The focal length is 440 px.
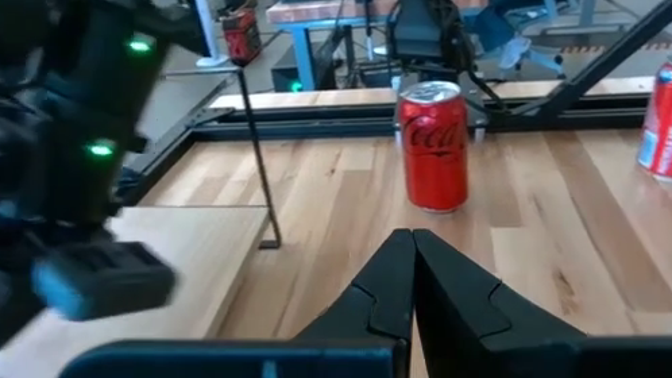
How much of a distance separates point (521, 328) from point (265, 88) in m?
3.54

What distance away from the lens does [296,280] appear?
15.69 inches

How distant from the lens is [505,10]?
105.17 inches

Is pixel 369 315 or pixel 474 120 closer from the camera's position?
pixel 369 315

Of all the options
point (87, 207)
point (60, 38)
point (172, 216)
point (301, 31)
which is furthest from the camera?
point (301, 31)

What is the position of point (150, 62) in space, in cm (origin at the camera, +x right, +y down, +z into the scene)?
(-9.6, -6.6, 23.4)

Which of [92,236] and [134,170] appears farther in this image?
[134,170]

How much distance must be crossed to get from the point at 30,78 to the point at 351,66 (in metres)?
2.67

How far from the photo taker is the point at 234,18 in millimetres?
3864

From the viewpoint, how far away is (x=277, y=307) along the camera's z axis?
0.38 metres

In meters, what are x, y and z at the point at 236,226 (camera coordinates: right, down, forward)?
(-0.088, 0.033, 0.402)

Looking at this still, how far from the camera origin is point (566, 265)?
14.24 inches

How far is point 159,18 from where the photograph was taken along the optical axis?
23.4 cm

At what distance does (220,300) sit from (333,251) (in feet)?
0.41

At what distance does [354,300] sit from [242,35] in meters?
4.13

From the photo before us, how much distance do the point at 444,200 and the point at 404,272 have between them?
366mm

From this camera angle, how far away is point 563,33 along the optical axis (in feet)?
11.24

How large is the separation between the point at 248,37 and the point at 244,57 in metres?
0.19

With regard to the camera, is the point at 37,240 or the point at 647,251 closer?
the point at 37,240

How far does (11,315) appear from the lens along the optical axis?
0.855ft

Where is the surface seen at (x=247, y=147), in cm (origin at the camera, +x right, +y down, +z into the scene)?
(-12.5, -5.9, 63.8)

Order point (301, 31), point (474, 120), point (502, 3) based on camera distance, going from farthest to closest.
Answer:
point (502, 3)
point (301, 31)
point (474, 120)

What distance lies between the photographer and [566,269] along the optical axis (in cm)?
35.9
